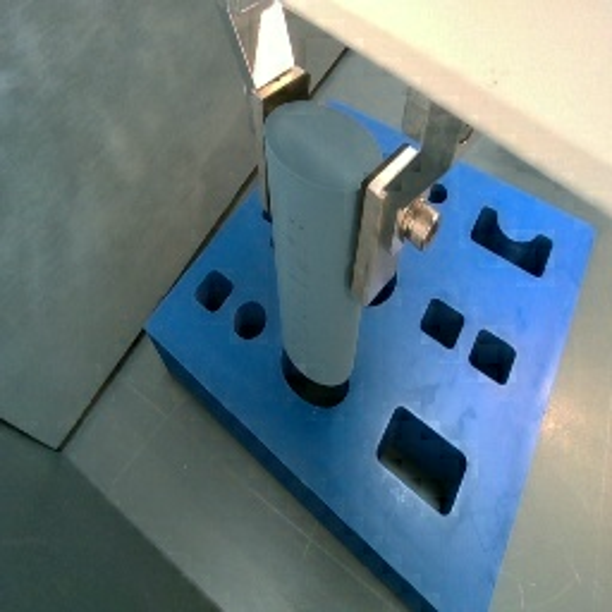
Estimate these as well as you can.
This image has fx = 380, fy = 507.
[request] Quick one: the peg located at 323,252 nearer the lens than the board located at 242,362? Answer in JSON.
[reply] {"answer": true}
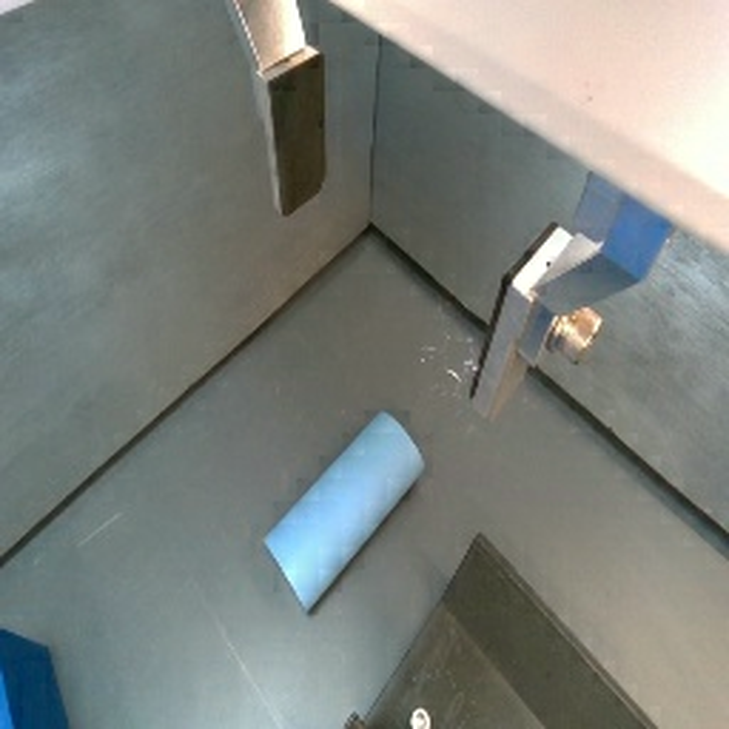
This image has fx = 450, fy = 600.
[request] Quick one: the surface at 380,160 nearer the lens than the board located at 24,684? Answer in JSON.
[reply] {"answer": false}
